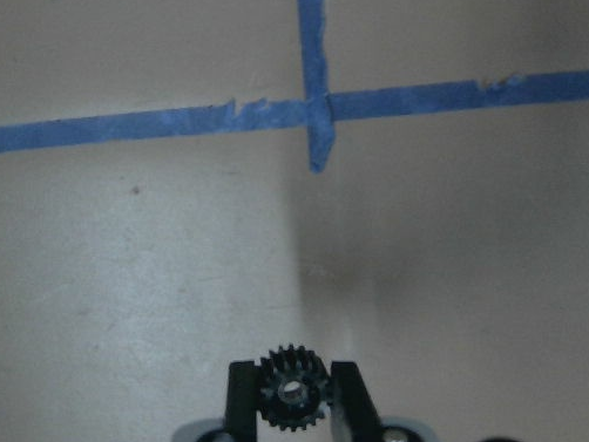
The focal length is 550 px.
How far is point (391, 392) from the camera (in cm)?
20.1
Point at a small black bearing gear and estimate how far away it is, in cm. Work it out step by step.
Pixel: (295, 382)
Endpoints: (295, 347), (295, 430)
Span in pixels = 430 - 347 = 83 px
Physical span ≈ 2.3 cm
Distance from the camera = focal length * physical span / span in pixels = 550 * 2.3 / 83 = 15.2 cm
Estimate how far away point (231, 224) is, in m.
0.202
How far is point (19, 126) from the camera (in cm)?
20.8
